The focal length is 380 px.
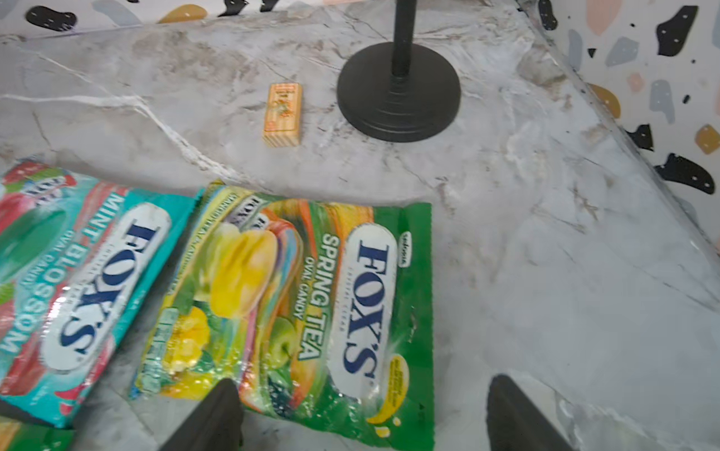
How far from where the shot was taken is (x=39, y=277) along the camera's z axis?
219 mm

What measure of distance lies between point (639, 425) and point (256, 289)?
0.732 ft

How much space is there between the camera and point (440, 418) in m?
0.219

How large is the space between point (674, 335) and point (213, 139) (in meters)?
0.354

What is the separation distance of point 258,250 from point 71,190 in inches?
5.36

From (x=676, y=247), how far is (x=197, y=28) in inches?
18.55

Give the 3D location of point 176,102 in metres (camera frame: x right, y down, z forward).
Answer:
(-0.168, -0.106, 0.335)

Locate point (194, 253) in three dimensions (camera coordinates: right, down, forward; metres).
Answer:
(-0.100, 0.014, 0.229)

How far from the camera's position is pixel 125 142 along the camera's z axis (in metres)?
0.312

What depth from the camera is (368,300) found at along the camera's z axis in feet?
0.748

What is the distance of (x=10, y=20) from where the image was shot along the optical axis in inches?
15.52

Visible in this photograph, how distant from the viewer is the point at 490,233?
10.68 inches

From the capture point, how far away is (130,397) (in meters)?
0.207

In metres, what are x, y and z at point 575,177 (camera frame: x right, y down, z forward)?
(0.172, -0.037, 0.294)

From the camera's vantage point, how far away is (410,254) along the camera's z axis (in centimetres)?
24.4

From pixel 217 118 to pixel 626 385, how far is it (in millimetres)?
345

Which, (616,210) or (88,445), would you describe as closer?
(88,445)

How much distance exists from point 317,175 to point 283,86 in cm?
9.1

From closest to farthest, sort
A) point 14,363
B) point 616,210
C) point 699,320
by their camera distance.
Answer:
point 14,363 → point 699,320 → point 616,210

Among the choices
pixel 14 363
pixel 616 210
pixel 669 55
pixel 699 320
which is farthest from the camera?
pixel 669 55

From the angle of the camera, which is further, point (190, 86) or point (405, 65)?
point (190, 86)

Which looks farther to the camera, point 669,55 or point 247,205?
point 669,55

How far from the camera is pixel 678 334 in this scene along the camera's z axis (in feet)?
0.784
